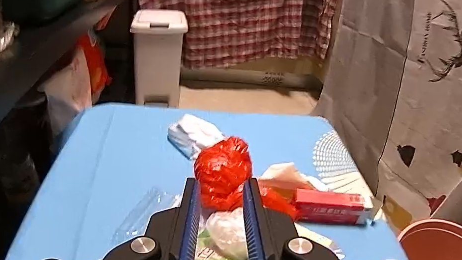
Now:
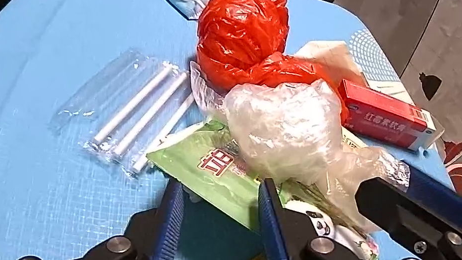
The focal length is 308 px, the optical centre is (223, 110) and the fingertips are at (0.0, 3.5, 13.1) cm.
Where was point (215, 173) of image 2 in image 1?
[205, 259]
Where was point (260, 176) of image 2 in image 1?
[230, 258]
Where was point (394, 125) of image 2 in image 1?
[337, 211]
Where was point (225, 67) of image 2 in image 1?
[211, 198]
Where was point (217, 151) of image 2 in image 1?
[206, 248]
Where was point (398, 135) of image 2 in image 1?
[343, 217]
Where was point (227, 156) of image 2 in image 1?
[211, 250]
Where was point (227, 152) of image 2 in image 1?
[211, 248]
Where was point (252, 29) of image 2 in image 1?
[224, 173]
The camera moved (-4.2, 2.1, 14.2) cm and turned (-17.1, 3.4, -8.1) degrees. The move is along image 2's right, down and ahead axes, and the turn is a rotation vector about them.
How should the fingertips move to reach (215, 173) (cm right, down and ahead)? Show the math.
Same point in image 1: (205, 259)
Lens distortion: too large to triangulate
Depth ≈ 13.1 cm
Right of the camera = (x - centre x) * depth / focal length = (215 - 223) * 13.1 / 308 = -0.3 cm
Down from the camera = (y - centre y) * depth / focal length = (173 - 110) * 13.1 / 308 = 2.7 cm
Offset = (right, down, depth) - fingertips = (-0.3, 2.7, 13.1) - (0.0, 3.5, 13.1) = (-0.3, -0.8, 0.0) cm
Would the fingertips close on that exact spot? yes
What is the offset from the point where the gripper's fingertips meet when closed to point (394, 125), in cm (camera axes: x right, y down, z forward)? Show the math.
Same point in image 1: (337, 211)
Lens distortion: too large to triangulate
Depth ≈ 24.4 cm
Right of the camera ≈ 15.3 cm
Down from the camera ≈ 1.4 cm
Offset = (right, down, depth) - fingertips = (15.3, 1.4, 24.4) - (0.0, 3.5, 13.1) = (15.3, -2.1, 11.3) cm
Would the fingertips close on that exact spot? no
